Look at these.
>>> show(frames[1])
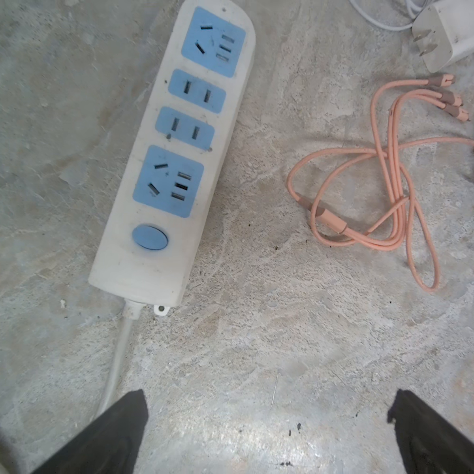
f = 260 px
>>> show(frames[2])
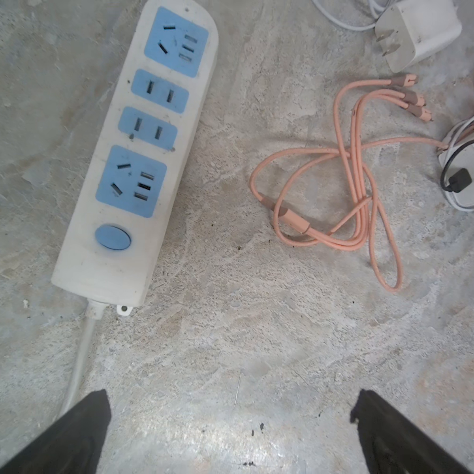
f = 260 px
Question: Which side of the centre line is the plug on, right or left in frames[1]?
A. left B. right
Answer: B

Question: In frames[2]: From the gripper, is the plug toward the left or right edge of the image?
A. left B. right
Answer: B

